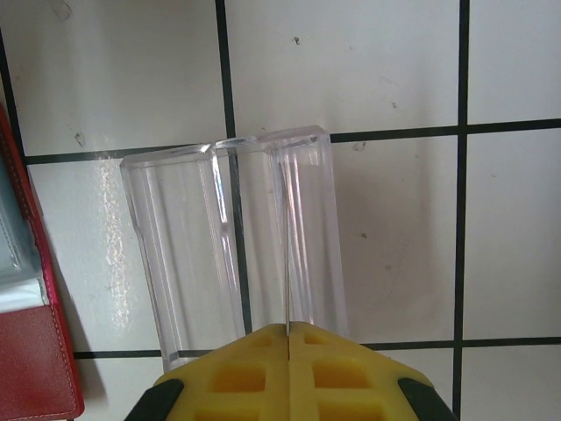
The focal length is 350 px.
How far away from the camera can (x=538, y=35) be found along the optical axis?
14.0 cm

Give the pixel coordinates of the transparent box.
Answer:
(180, 254)

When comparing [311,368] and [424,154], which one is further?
[424,154]

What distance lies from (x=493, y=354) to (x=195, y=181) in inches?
6.42

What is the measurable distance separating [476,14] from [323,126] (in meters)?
0.076

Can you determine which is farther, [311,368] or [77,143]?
[77,143]

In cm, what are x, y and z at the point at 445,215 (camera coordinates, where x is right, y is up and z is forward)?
(7.4, 0.0, 15.4)

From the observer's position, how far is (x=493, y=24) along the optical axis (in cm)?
14.0

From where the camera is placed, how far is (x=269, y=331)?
84mm

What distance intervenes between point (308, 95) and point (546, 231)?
12.1 cm

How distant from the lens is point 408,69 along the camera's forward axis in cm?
14.4

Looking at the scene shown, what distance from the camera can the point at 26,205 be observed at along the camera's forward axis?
0.160 metres

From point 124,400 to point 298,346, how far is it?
15.1cm

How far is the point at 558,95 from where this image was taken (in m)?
0.143

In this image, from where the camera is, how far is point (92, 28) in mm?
149

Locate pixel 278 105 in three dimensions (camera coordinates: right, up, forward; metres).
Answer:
(-0.001, 0.047, 0.150)

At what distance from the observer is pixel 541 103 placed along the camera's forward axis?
0.144 meters

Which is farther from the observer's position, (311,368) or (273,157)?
(273,157)
